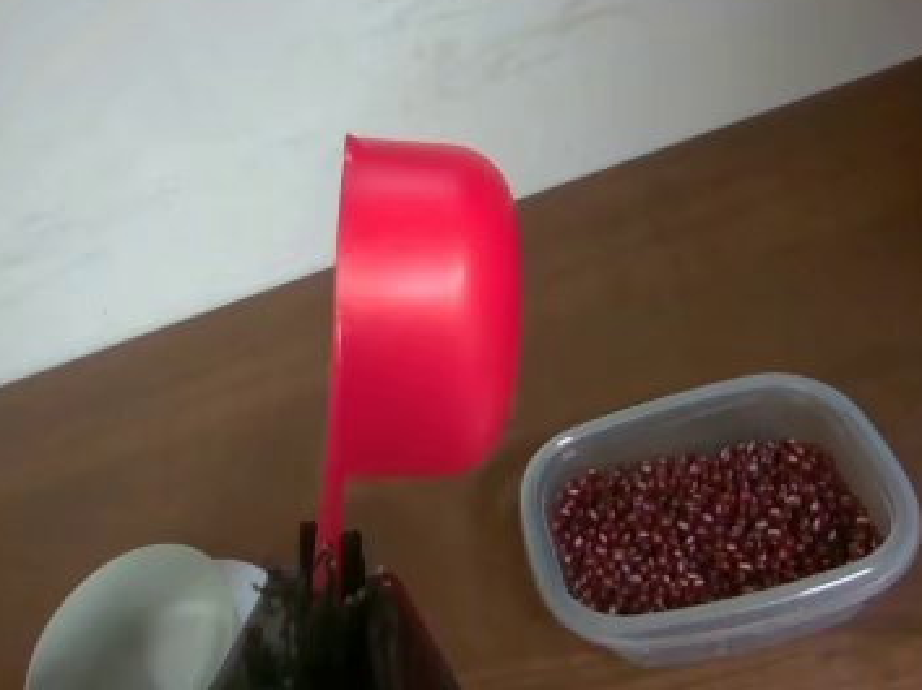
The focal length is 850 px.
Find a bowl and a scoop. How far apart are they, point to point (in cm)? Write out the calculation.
Bowl: at (754, 407), depth: about 41.5 cm
Scoop: at (451, 282), depth: about 9.6 cm
Gap in the image plane: about 19.5 cm
Depth gap = 41.5 - 9.6 = 31.9 cm
Distance = sqrt(gap in the image plane^2 + depth gap^2) = sqrt(19.5^2 + 31.9^2) = 37.4 cm
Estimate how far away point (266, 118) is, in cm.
65.9
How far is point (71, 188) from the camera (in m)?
0.688
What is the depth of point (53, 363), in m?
0.804
